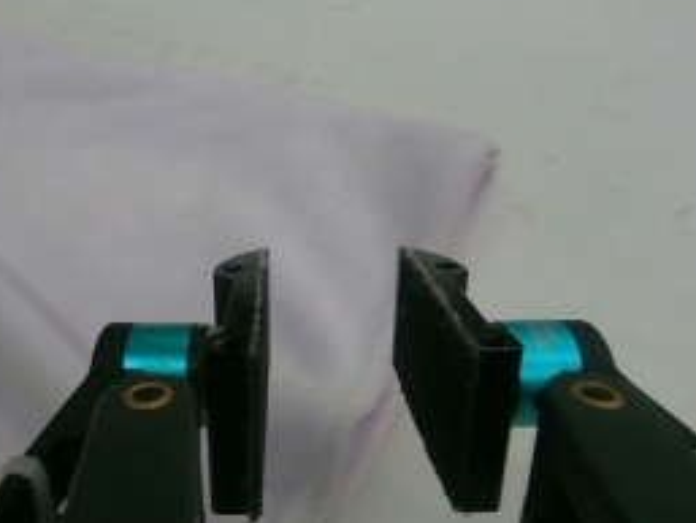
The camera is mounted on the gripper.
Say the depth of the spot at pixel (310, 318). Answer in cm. It's 19.7 cm away.
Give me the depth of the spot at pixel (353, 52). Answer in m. It's about 0.302 m away.
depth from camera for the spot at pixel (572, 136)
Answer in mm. 254 mm.
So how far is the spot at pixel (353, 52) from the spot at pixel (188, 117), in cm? Somewhere around 9.1 cm.
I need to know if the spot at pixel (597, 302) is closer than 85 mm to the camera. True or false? false
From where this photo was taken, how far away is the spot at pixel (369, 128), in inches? 10.3 in or so.
